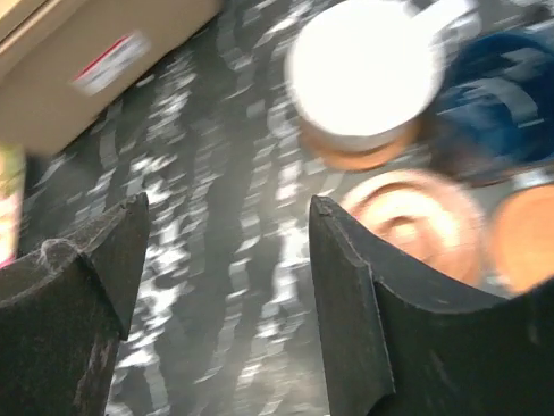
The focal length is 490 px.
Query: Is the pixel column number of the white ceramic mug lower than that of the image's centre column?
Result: No.
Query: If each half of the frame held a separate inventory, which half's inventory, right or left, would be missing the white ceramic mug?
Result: Left.
